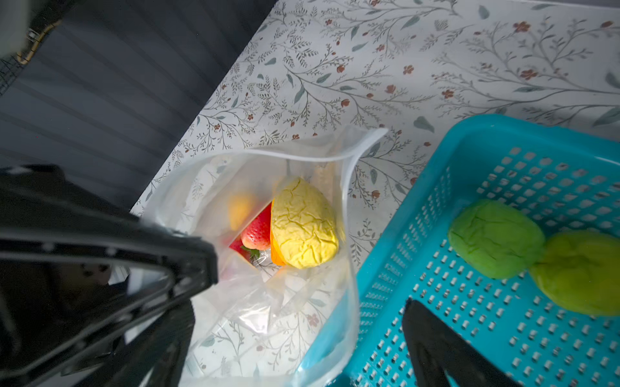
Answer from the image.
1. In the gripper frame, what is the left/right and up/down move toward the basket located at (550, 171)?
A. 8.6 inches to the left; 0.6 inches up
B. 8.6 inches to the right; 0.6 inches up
B.
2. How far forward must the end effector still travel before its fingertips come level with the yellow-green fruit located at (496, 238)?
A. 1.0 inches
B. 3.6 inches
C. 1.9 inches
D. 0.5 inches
B.
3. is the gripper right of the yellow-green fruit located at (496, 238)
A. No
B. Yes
A.
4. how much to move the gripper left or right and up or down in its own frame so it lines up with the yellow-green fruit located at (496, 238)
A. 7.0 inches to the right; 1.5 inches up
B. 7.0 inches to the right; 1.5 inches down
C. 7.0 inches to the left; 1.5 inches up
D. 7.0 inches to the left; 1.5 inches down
B.
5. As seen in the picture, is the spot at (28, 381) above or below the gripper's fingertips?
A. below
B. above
A.
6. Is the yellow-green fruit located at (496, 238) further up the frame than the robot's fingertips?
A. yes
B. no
A.
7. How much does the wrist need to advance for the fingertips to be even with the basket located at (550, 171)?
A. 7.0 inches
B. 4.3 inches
B.
